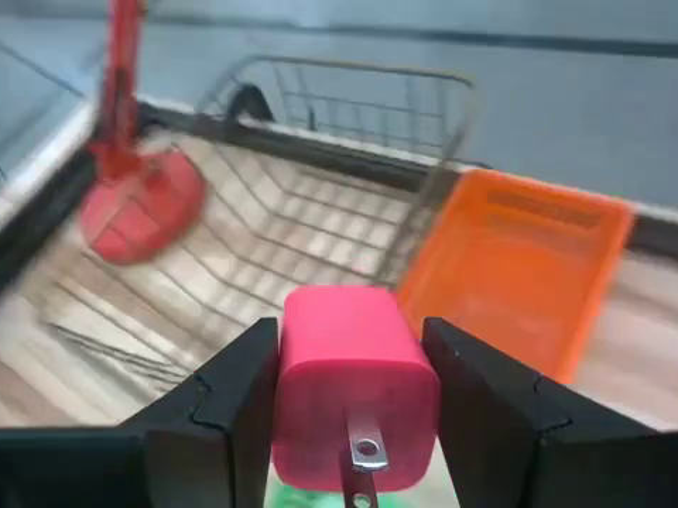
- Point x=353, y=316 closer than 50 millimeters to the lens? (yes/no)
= No
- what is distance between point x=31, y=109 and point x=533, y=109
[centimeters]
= 208.5
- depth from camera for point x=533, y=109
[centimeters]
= 147.5
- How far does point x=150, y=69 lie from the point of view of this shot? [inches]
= 87.2
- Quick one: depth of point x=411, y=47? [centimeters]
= 179.5
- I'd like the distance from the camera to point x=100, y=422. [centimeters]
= 37.1
